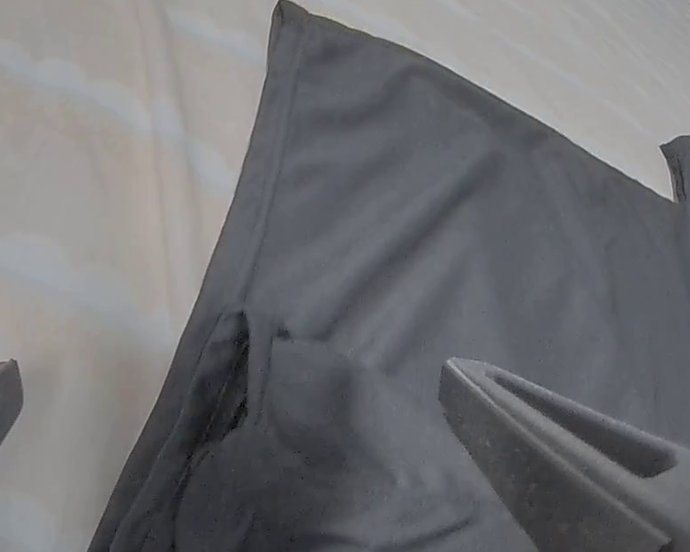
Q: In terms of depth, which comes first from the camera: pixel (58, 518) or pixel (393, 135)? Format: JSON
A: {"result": "pixel (58, 518)"}
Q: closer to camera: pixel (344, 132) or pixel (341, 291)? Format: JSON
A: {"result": "pixel (341, 291)"}
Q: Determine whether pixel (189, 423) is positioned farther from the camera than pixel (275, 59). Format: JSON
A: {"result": false}
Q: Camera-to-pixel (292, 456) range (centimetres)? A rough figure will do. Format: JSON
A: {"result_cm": 15}
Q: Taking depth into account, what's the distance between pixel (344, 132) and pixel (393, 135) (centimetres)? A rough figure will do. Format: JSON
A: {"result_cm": 3}
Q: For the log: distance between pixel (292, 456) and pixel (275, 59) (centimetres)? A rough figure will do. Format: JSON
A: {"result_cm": 18}
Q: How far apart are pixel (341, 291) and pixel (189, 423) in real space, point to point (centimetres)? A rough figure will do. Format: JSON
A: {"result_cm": 7}
